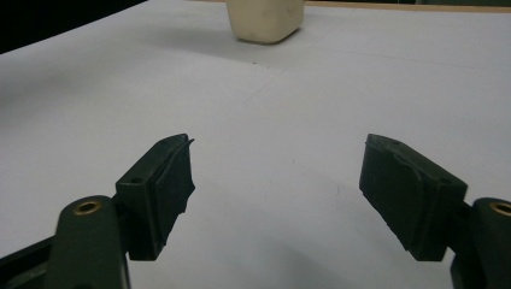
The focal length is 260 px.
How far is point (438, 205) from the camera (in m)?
0.07
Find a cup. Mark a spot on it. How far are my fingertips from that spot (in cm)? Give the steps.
Where the fingertips would meet: at (275, 159), depth ≈ 11.2 cm
Cup: at (265, 21), depth ≈ 30.6 cm
Ahead = object depth - fingertip depth = 30.6 - 11.2 = 19.4 cm
Right of the fingertips ≈ 0.4 cm
Down from the fingertips ≈ -15.1 cm
Total distance = √(ahead² + right² + down²) = √(19.4² + 0.4² + (-15.1)²) = 24.6 cm
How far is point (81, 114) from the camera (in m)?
0.27
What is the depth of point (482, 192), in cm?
14.2
